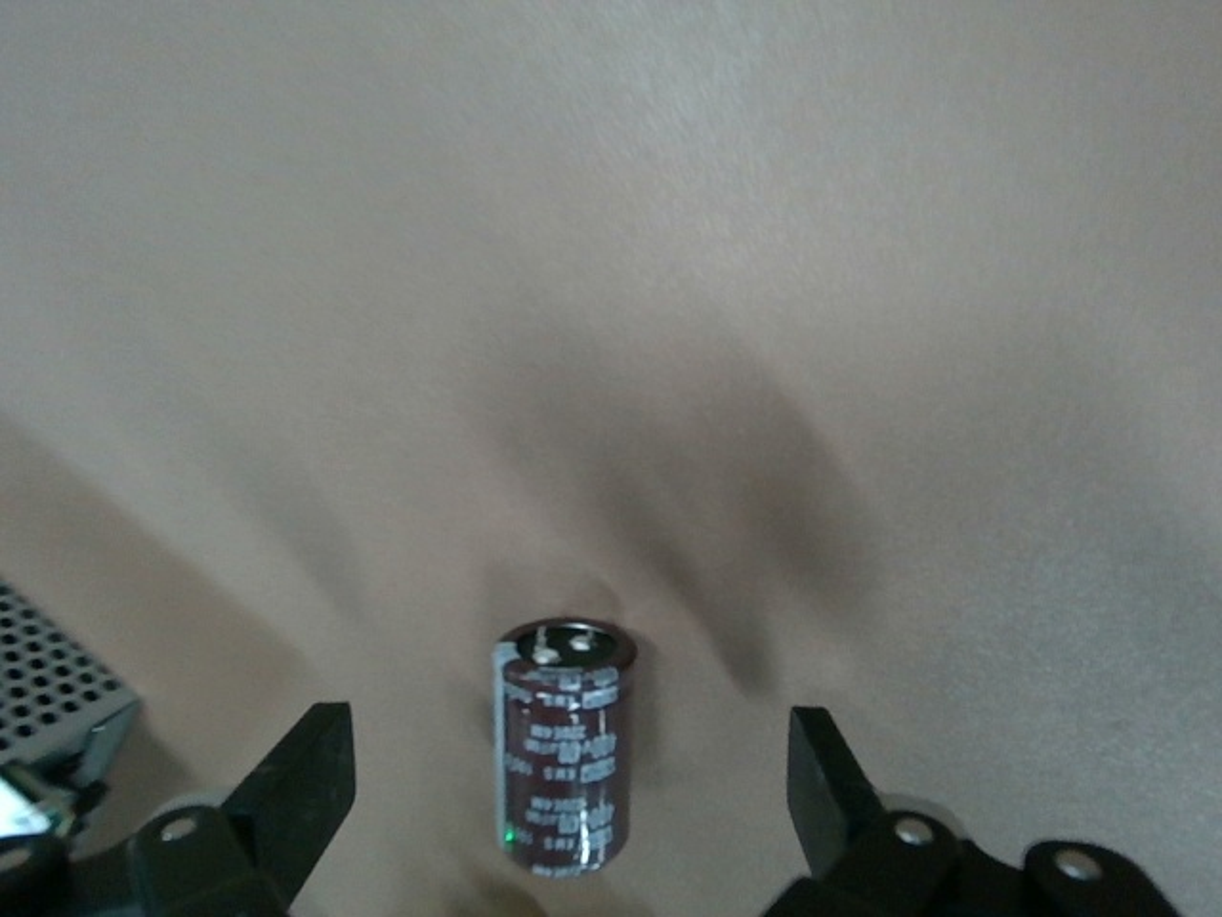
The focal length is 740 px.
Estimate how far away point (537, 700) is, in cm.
14.8
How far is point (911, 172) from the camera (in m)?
0.14
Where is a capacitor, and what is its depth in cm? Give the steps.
Position in the image: (562, 682)
Endpoints: (565, 618), (565, 875)
Size in pixels = 875 - 618 = 257 px
Real size ~ 5.3 cm
Depth = focal length * real size / size in pixels = 740 * 5.3 / 257 = 15.3 cm
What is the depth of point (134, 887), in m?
0.10
